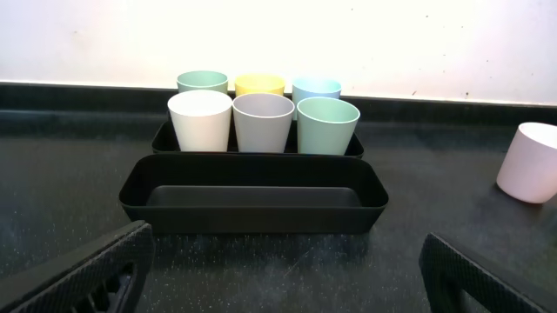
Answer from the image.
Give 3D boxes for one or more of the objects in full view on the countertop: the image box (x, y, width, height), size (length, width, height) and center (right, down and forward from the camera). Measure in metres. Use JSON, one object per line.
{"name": "black rectangular tray", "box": [119, 153, 269, 81], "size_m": [0.269, 0.088, 0.042], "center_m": [-0.021, 0.044, 0.306]}

